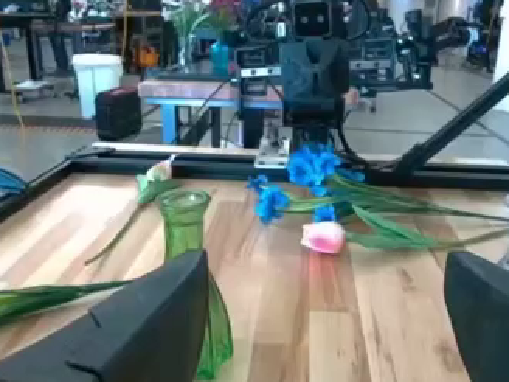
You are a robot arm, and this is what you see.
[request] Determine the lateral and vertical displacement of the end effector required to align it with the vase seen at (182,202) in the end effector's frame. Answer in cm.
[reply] Left: 8.3 cm, down: 7.0 cm.
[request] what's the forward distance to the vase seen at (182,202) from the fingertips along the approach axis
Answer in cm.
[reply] 22.5 cm.
